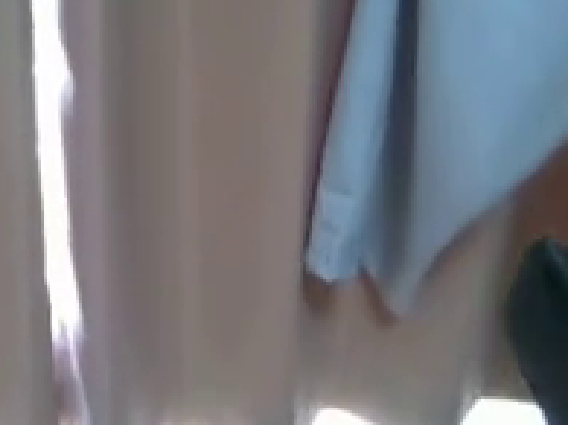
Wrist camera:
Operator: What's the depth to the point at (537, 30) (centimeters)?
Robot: 74.4 cm, roughly.
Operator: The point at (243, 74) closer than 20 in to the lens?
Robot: no
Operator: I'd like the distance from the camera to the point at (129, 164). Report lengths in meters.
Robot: 0.841 m, roughly.
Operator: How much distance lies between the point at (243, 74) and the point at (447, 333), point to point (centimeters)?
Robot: roughly 35.9 cm
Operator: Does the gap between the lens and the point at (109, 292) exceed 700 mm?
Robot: yes
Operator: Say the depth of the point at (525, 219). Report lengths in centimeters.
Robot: The point at (525, 219) sits about 94.9 cm away.
